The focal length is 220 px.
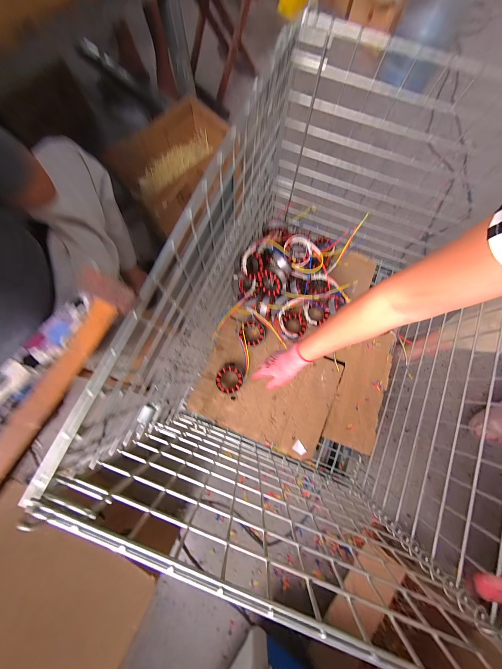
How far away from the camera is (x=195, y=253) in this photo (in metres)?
0.371

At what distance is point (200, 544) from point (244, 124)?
3.609ft

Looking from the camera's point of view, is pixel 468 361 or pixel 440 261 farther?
pixel 468 361

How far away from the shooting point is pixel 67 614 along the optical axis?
0.384m

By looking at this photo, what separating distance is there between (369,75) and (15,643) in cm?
110.7

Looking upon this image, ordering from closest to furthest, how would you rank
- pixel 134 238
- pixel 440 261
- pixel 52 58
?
pixel 440 261 < pixel 52 58 < pixel 134 238

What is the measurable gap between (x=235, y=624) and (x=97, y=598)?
55.5 centimetres

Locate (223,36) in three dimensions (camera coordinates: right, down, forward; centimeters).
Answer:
(-12.6, -138.4, 102.1)

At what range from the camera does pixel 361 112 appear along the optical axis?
0.445m

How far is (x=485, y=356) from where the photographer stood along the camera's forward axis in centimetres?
44.5

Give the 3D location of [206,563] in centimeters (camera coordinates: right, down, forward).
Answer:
(-14.8, 75.9, 73.0)

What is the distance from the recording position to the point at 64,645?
0.351 meters

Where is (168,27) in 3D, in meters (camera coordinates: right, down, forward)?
(-0.231, -0.859, 0.615)

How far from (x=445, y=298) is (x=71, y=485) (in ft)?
1.551

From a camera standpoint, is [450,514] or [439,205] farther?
[439,205]

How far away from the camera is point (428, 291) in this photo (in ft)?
0.824

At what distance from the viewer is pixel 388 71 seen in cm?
38.5

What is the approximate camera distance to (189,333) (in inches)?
20.02

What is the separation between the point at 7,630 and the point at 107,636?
150 mm

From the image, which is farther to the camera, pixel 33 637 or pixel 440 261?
pixel 33 637

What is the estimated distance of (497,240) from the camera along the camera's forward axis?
18.8cm

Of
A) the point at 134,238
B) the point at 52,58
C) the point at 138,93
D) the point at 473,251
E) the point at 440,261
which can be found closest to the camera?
the point at 473,251

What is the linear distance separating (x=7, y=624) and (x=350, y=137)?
109.9cm
